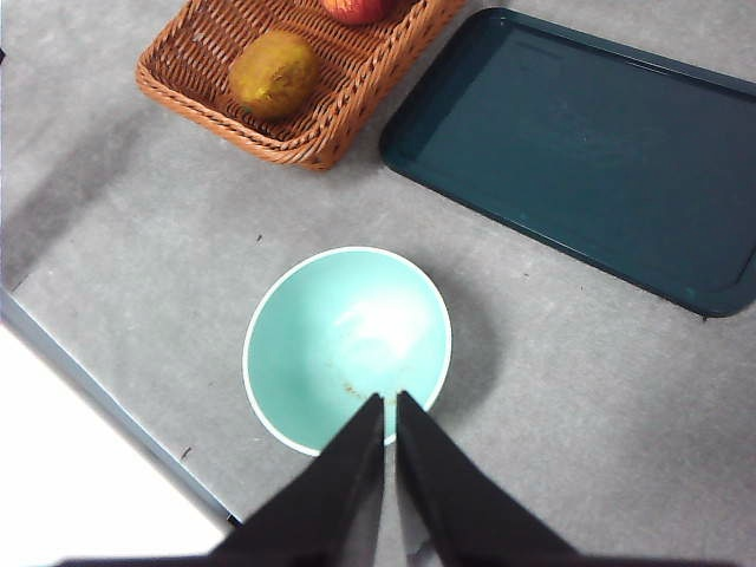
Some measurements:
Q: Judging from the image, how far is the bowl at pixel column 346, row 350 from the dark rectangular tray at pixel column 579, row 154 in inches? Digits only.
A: 8.1
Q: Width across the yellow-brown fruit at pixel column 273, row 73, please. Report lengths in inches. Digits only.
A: 2.7
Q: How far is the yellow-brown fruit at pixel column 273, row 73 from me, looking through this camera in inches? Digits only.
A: 15.4
